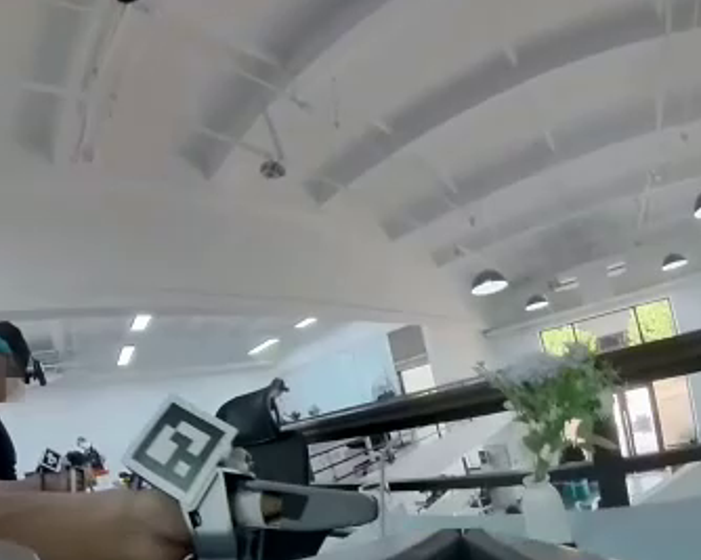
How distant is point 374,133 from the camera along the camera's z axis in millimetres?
3780

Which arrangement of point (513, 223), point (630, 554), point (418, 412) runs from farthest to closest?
point (513, 223) → point (418, 412) → point (630, 554)

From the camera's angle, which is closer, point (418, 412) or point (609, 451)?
point (609, 451)

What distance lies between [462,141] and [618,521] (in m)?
4.29

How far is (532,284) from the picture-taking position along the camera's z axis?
242.54 inches

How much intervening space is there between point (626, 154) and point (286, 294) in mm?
5115

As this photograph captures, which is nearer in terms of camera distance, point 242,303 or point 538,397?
point 538,397

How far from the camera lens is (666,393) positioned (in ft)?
14.43

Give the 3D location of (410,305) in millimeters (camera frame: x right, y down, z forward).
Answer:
(1065, 438, 5803)

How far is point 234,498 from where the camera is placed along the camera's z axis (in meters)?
0.20

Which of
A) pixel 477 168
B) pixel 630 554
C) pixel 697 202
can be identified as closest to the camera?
pixel 630 554

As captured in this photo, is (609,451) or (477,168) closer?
(609,451)

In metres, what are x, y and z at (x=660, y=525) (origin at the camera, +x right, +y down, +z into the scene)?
(0.429, 0.342, 0.213)

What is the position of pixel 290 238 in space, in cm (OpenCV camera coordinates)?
(-81.5, -57.4, 467.0)

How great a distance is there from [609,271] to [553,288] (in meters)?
1.27

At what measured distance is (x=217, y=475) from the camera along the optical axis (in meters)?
0.20

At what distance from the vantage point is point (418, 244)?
6042mm

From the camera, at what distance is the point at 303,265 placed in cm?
471.2

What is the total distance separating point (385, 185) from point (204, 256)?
2.49m

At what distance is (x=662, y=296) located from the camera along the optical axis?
4471 mm

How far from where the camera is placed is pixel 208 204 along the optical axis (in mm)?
4076

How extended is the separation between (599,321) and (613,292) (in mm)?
736

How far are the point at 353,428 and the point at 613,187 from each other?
5584 mm
